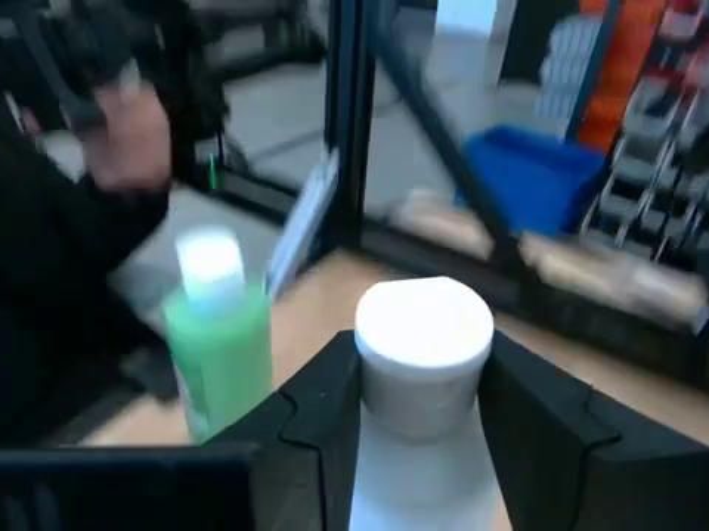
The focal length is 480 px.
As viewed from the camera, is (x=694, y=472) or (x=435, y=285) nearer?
(x=694, y=472)

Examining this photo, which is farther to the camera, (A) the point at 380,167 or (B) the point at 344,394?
(A) the point at 380,167

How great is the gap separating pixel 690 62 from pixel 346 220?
1.83 metres

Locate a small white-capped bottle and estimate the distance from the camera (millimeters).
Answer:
[423, 384], 84 millimeters

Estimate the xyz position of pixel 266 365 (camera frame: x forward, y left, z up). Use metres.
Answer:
(0.239, 0.043, -0.049)

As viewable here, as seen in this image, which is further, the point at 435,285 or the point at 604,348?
the point at 604,348

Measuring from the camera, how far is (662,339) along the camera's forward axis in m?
0.39

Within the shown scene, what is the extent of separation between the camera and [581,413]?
0.07 meters

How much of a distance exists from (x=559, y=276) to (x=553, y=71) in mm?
2096

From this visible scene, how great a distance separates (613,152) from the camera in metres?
1.86

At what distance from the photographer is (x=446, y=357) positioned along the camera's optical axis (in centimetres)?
8.4

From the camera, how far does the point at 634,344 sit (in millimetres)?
388

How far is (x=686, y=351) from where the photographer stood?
0.38 metres

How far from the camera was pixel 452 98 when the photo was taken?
3.17 m

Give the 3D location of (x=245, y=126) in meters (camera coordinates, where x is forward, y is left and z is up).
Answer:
(3.087, 0.690, 0.890)

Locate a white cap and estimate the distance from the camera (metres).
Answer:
(211,264), 0.208 metres

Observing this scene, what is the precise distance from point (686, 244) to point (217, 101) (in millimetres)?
1789

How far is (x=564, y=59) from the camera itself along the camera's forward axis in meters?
2.15

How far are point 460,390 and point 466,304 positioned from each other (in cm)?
1.8
